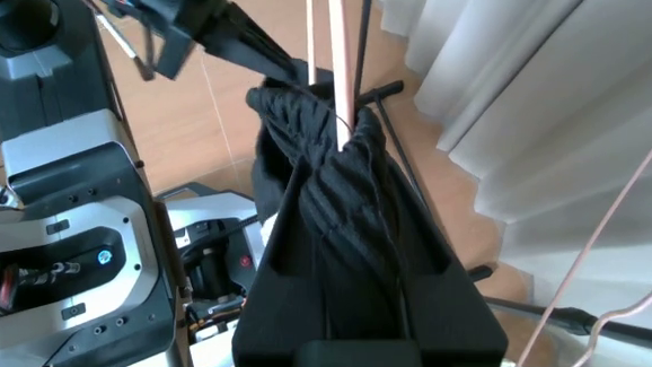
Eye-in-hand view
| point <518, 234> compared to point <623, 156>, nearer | point <623, 156> |
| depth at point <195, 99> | 139 centimeters |
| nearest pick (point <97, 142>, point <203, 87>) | point <97, 142> |
